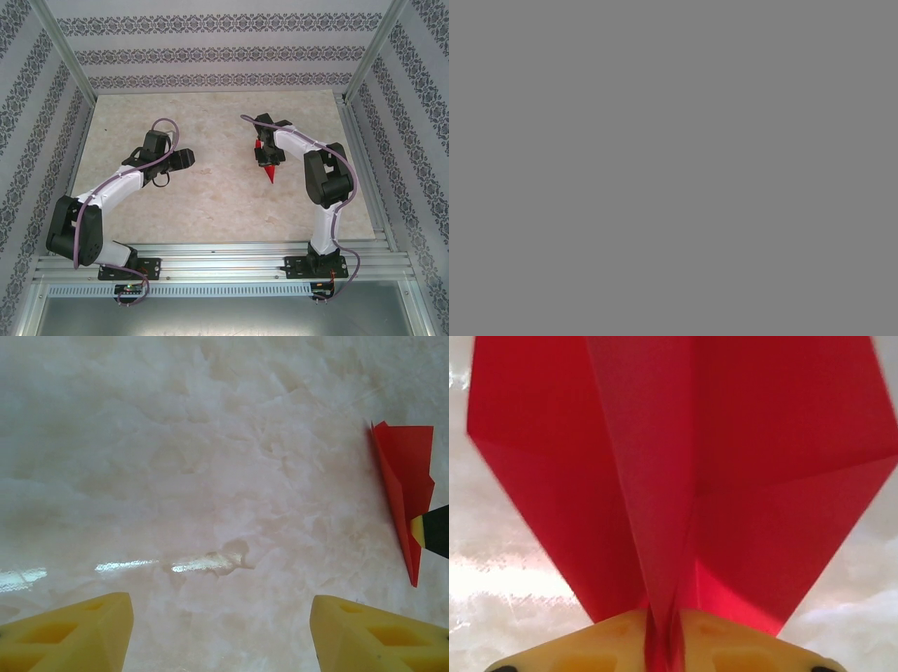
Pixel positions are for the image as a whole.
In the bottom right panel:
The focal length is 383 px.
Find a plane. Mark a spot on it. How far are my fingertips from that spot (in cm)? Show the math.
Where the fingertips would meet: at (666, 626), depth ≈ 9.3 cm
Plane: at (683, 430), depth ≈ 9.8 cm
Ahead = object depth − fingertip depth = 9.8 − 9.3 = 0.5 cm
Right of the fingertips ≈ 0.4 cm
Down from the fingertips ≈ -4.9 cm
Distance = √(ahead² + right² + down²) = √(0.5² + 0.4² + (-4.9)²) = 4.9 cm
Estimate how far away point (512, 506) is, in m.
0.10
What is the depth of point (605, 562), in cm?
10.8
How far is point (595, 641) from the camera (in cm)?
7.2
